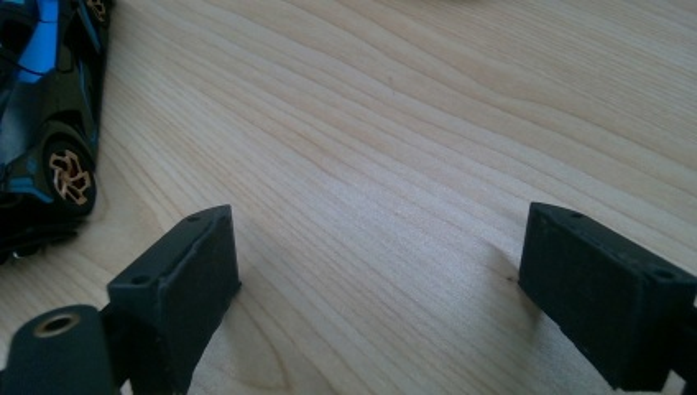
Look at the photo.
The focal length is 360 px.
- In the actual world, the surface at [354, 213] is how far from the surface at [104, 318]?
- The distance is about 0.070 m.
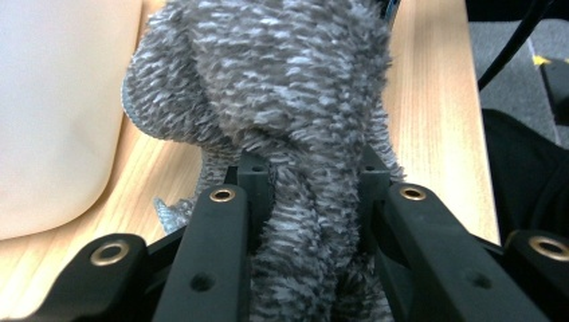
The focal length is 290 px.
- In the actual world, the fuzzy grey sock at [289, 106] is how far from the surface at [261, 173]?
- The distance is about 0.020 m.
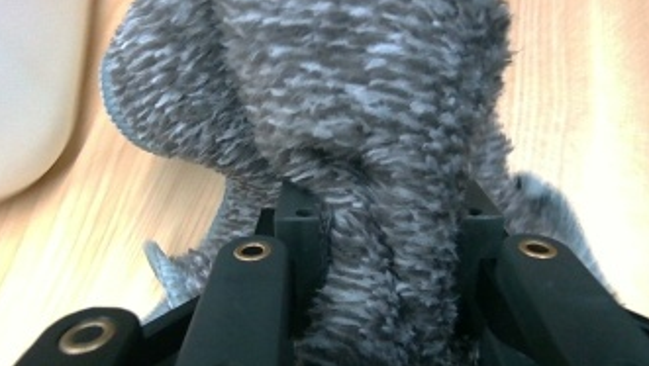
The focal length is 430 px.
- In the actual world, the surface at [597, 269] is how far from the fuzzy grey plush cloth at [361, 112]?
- The distance is about 0.088 m.
